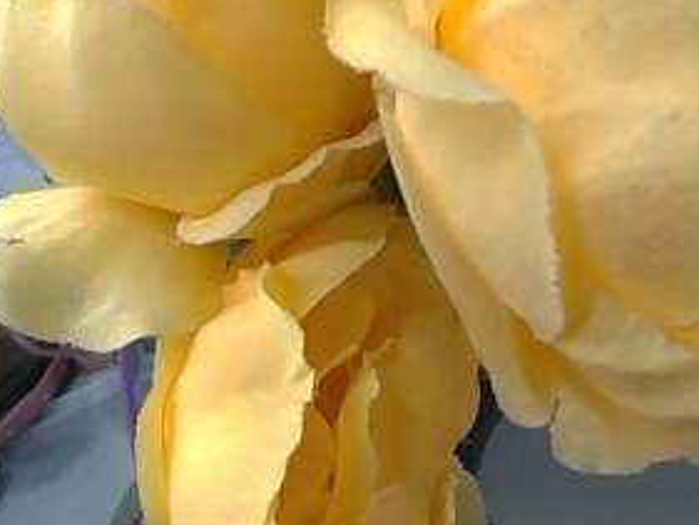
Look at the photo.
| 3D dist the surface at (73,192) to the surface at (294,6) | 28 millimetres. |
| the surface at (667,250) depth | 65 millimetres. |
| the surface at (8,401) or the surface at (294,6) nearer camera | The surface at (294,6). |
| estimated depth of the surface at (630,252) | 66 millimetres. |
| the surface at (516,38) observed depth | 67 millimetres. |
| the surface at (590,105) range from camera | 65 millimetres. |
